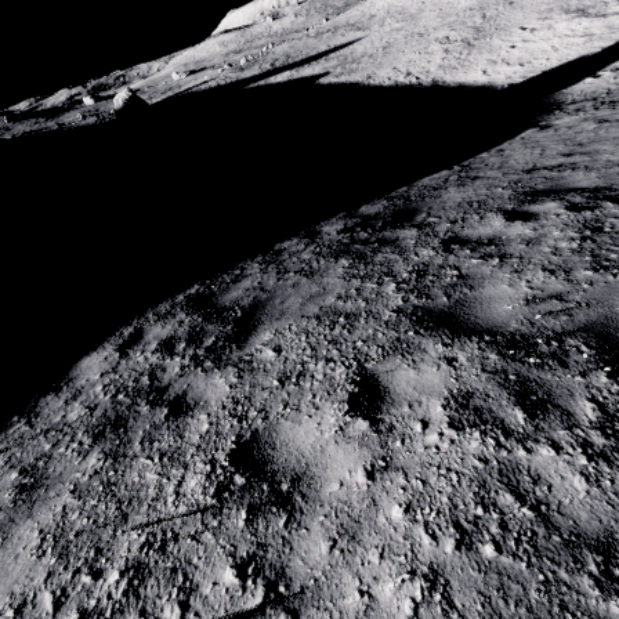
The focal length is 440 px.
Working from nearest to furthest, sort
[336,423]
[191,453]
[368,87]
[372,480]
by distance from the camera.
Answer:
[372,480] → [336,423] → [191,453] → [368,87]

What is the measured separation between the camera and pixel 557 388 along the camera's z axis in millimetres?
3007

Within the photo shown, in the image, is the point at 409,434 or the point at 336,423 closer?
the point at 409,434

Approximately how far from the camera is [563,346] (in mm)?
3315

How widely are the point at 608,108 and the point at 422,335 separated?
14605mm

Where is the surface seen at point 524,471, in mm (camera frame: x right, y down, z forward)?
(1268, 942, 2600)

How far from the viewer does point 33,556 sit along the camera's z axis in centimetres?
351

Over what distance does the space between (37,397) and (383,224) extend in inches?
235

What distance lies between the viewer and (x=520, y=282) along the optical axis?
14.5 feet

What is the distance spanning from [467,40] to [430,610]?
45607 millimetres

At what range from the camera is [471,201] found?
7772 millimetres

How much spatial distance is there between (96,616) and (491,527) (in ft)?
7.88

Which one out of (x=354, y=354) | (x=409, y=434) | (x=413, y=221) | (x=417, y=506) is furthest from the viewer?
(x=413, y=221)

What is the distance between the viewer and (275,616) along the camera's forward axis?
2458 millimetres

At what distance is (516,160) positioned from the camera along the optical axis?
1030cm

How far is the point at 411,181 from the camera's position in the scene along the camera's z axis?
11.9 m

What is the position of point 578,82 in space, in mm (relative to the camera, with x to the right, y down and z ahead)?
(13944, -11799, 21290)

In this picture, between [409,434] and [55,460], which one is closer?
[409,434]

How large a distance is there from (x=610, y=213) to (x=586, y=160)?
3579 mm

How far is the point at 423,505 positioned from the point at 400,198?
8477 mm

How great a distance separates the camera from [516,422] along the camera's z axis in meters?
2.90

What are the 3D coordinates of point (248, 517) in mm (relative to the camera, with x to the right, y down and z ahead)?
(-396, 1366, 3080)

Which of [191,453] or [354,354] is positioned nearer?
[191,453]
